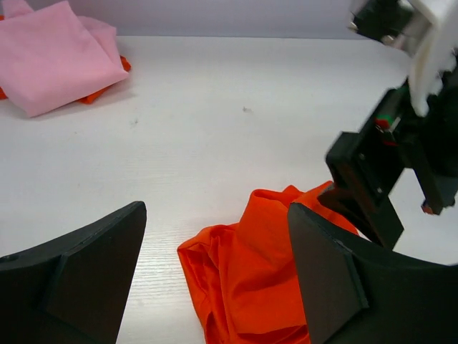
Q: Relative to the gripper, how far over to the left or right is the cloth at column 239, row 268 (cm)? Use signs: + is right.
A: 1.9
Q: Say the depth of the cloth at column 239, row 268. (Unit: cm)
A: 28.2
